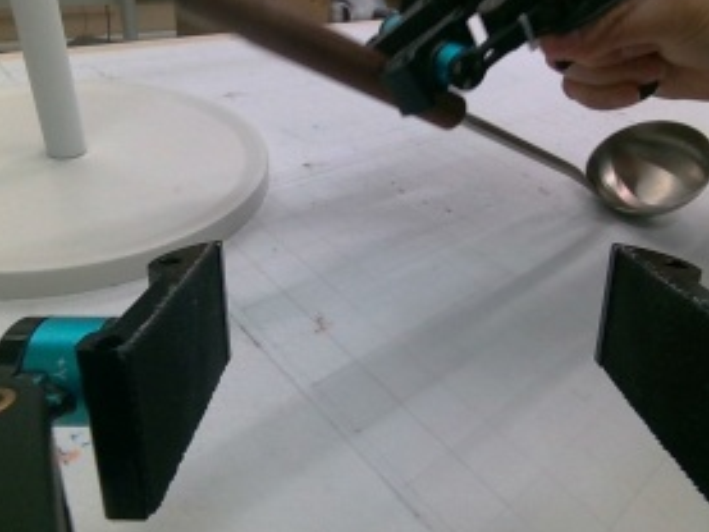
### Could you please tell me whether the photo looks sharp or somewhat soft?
Somewhat soft and slightly blurry

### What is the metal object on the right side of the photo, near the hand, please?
A metal ladle

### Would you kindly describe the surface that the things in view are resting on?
They are on a flat, whitish surface with faint lines and small marks.

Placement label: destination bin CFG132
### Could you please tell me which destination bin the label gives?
The label gives destination bin CFG132.

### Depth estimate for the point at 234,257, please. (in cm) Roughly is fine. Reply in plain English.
That's 25 cm.

